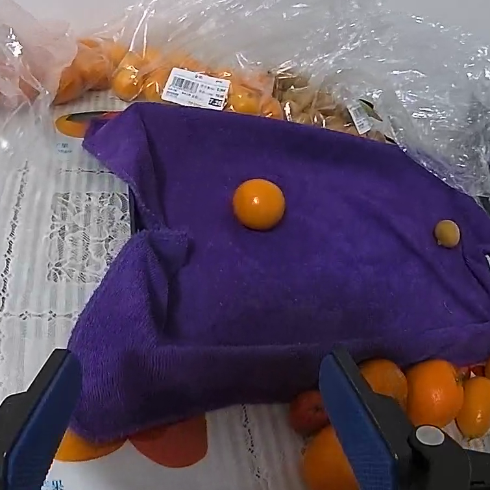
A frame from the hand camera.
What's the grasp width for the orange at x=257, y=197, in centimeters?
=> 3.5 cm
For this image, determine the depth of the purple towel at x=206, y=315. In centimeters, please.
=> 21.9 cm
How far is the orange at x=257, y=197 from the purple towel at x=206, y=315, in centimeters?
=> 8.6 cm
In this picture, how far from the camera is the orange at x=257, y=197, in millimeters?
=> 256 mm
